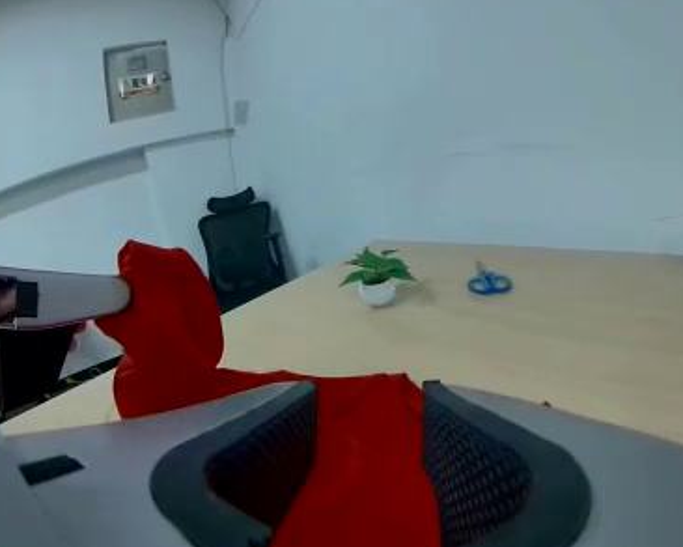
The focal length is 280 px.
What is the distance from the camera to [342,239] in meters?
1.327

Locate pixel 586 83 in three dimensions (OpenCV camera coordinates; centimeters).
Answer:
(48.5, -37.2, 36.6)

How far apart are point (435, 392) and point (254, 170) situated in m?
2.070

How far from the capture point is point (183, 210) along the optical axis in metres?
1.850

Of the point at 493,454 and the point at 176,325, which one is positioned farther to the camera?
the point at 176,325

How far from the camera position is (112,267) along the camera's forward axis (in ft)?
5.603

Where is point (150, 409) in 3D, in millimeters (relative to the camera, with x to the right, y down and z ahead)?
(-141, 102, 182)

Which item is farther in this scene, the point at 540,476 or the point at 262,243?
the point at 262,243

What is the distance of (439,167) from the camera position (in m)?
0.753

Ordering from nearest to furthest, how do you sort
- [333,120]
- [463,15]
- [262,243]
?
1. [463,15]
2. [333,120]
3. [262,243]

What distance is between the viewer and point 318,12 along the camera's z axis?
34.46 inches

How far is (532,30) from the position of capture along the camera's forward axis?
39.6 centimetres

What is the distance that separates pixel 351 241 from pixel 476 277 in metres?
0.842

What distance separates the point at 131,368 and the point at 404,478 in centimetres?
21.5

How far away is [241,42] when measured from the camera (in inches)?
58.65

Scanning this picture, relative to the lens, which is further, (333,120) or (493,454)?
(333,120)

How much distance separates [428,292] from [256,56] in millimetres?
1749

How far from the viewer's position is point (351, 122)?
978 millimetres

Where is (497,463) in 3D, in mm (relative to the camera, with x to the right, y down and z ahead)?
(40, 52, 63)

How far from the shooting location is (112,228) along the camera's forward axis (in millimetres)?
1657

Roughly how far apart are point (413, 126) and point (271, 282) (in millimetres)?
1239

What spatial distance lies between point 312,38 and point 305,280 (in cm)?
105.1

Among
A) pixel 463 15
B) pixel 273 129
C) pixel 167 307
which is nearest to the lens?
pixel 167 307
